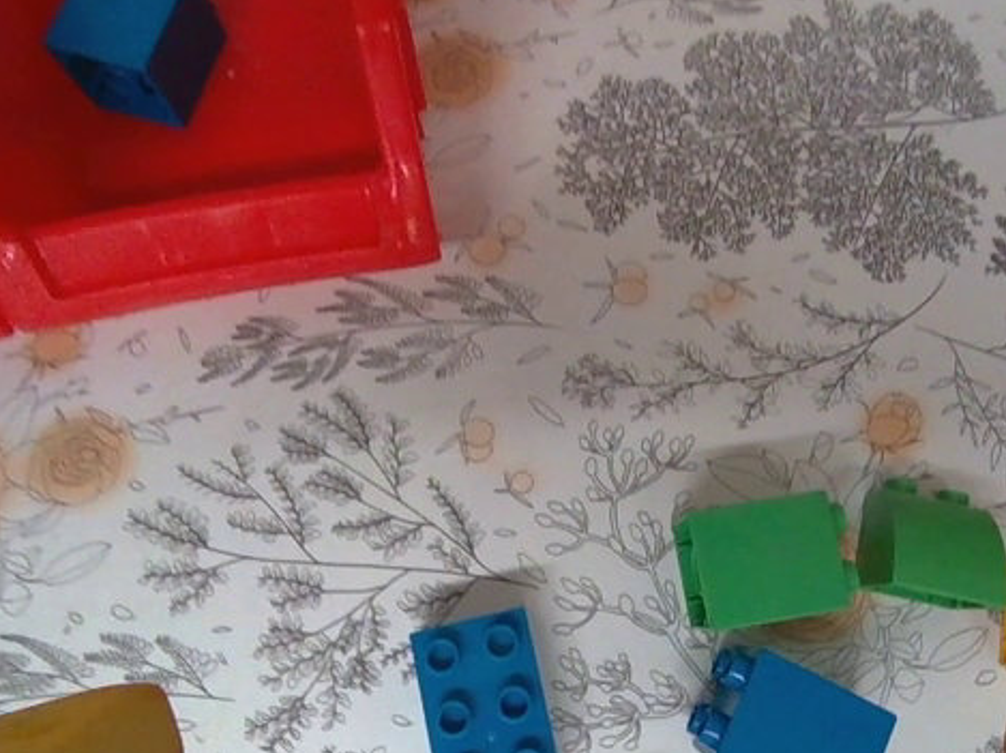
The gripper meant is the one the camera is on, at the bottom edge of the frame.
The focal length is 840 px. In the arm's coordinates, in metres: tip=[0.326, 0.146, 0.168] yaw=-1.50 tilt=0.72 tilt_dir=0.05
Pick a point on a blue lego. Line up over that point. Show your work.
Blue lego: at (136, 33)
Going straight down, the gripper lands at: (583, 677)
Error right in the picture ≈ -0.130 m
Error up in the picture ≈ 0.186 m
Picture right, in the arm's axes = (cos(yaw), sin(yaw)) = (cos(-1.50), sin(-1.50)) = (0.071, -0.997)
Picture up, in the arm's axes = (-sin(yaw), cos(yaw)) = (0.997, 0.071)
Move = error right * picture right + error up * picture up = -0.130 * (0.071, -0.997) + 0.186 * (0.997, 0.071) = (0.176, 0.143) m
Target = tip + move = (0.326, 0.146) + (0.176, 0.143) = (0.502, 0.289) m
Length of the move = sqrt(0.176^2 + 0.143^2) = 0.227 m
Lined up already (within 0.02 m)? 0.227 >= 0.02, so no
